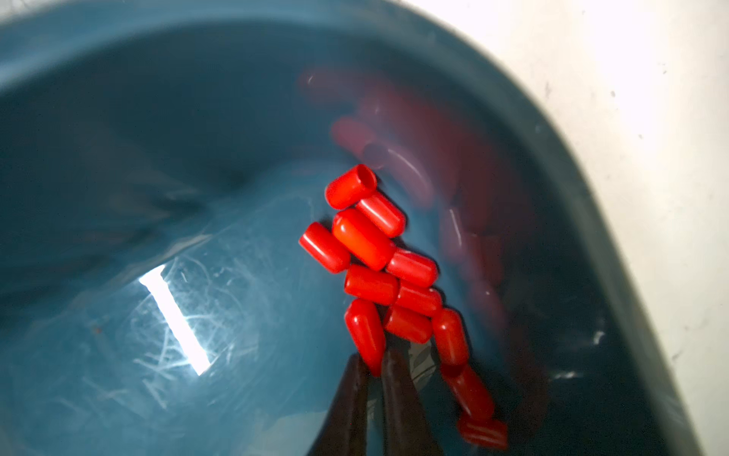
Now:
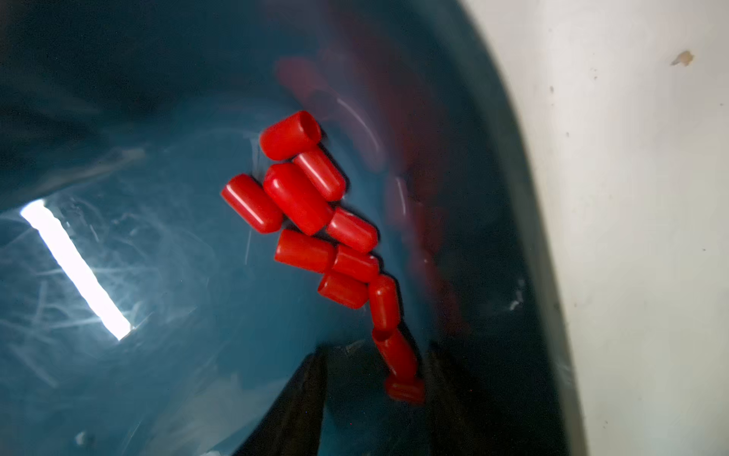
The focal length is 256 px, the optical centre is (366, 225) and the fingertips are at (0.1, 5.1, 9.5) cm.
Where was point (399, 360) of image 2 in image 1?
[473, 399]
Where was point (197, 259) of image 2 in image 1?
[277, 302]
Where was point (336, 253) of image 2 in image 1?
[399, 288]
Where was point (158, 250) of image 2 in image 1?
[247, 296]
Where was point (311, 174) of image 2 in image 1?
[373, 216]
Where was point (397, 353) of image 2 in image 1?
[470, 391]
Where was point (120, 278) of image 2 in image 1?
[219, 322]
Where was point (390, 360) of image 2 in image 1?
[463, 399]
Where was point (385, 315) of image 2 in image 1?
[452, 350]
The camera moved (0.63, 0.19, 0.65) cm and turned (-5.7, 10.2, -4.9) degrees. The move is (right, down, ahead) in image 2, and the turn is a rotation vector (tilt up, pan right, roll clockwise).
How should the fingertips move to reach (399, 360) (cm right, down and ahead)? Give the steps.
Same point in image 1: (473, 399)
Lens distortion: small
Corrected for the turn = (473, 399) rotated by (5.7, -10.2, 4.9) degrees = (406, 362)
Shift in x = 406 - 399 = 7 px, too small to triangulate
Estimated depth ≈ 10.7 cm
Right of the camera ≈ 1.4 cm
Down from the camera ≈ 5.3 cm
Offset = (right, down, depth) - fingertips = (1.4, 5.3, 10.7) - (0.1, 5.1, 9.5) = (1.3, 0.2, 1.2) cm
Between the fingers? maybe
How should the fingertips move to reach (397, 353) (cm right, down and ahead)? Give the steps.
Same point in image 1: (470, 391)
Lens distortion: small, but non-square pixels can throw off triangulation
Estimated depth ≈ 10.6 cm
Right of the camera ≈ 1.3 cm
Down from the camera ≈ 5.0 cm
Offset = (right, down, depth) - fingertips = (1.3, 5.0, 10.6) - (0.1, 5.1, 9.5) = (1.2, -0.1, 1.1) cm
Between the fingers? maybe
